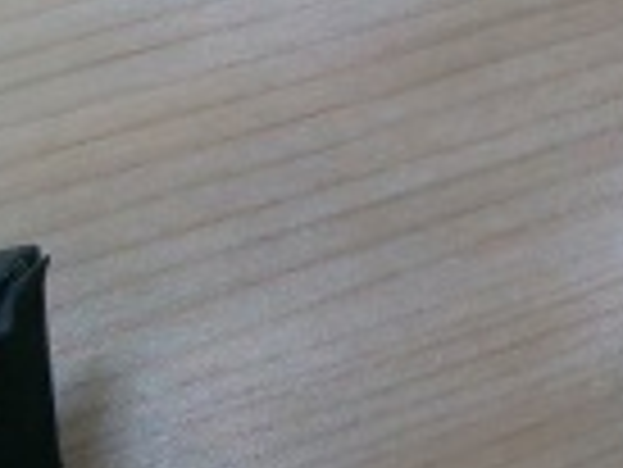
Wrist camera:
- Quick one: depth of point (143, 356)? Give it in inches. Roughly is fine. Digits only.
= 4
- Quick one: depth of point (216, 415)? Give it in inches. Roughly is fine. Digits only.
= 4
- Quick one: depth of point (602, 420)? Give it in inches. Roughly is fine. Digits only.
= 4
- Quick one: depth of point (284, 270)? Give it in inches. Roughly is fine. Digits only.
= 4
